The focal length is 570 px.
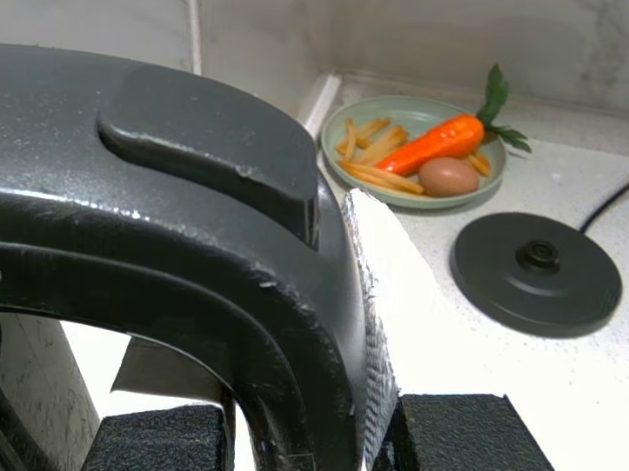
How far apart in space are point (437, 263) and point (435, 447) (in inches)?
18.88

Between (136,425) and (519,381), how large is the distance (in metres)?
0.432

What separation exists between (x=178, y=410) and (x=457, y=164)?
54.8cm

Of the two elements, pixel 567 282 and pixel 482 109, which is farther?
pixel 482 109

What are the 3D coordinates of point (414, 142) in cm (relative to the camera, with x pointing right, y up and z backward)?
(10.3, 9.8, -62.4)

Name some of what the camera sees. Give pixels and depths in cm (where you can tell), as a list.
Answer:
- base disc (535, 272): 52.5 cm
- handle (70, 168)

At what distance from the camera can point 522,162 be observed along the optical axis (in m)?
0.671

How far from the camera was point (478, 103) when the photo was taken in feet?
2.325

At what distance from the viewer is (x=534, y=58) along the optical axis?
2.179 ft

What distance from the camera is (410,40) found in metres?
0.678

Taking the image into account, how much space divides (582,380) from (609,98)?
0.358 m

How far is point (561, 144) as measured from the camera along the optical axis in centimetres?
69.9

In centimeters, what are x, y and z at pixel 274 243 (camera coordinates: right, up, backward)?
(-0.5, -0.1, -7.2)

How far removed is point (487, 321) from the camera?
500 mm

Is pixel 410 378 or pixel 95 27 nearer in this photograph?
pixel 410 378

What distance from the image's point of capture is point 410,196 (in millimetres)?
582

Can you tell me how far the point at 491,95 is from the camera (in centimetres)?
63.6

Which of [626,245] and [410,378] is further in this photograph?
[626,245]
